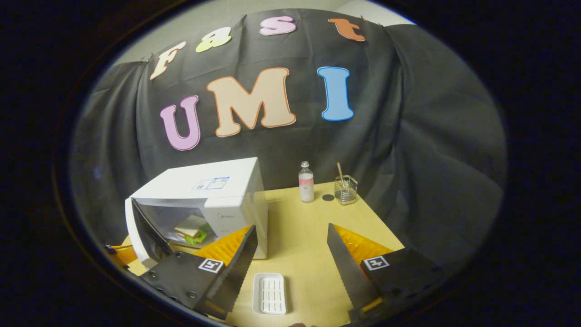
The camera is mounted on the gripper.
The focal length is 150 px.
the layered sandwich @ 190,225 depth (inches) = 13.6
the spot at 399,151 to the spot at 369,170 dist (inches) = 8.8
farther of the boxy white microwave oven @ 218,195 and the spot at 343,189 = spot at 343,189
sensor-to-spot at 369,170 distance (inches) = 28.2
depth reading for the spot at 288,208 (inches) = 22.5
camera depth of the spot at 323,159 (inches) = 26.4
